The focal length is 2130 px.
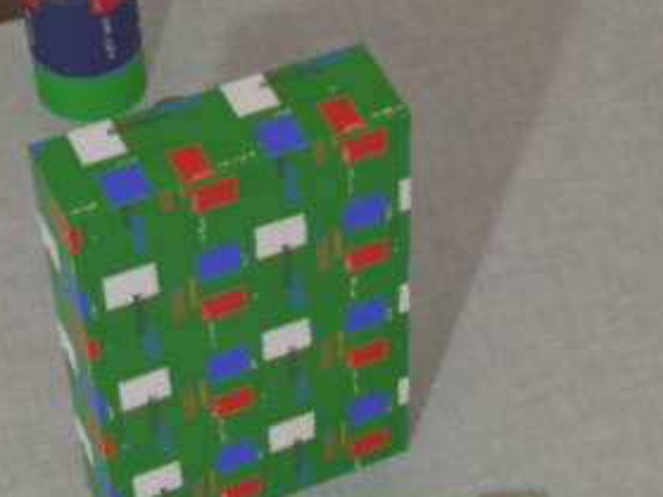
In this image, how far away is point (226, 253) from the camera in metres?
1.098

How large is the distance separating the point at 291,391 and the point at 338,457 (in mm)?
82

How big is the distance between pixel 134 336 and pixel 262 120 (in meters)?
0.132

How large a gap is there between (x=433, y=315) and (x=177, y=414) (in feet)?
0.814

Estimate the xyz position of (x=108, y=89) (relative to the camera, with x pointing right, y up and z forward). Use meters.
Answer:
(-0.151, 0.108, 1.472)

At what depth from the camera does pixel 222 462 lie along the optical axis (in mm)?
1217

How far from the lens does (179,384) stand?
1153 mm

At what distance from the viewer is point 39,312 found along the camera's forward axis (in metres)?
1.371

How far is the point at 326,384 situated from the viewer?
1.208 metres

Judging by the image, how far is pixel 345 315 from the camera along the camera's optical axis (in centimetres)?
117.3

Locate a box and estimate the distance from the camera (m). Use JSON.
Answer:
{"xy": [234, 291], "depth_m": 1.120}

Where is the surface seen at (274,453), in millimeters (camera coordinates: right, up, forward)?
(-33, -118, 1232)

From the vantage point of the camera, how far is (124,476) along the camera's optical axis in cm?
118.8

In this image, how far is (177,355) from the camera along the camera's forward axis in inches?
44.73

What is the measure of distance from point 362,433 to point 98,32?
13.86 inches
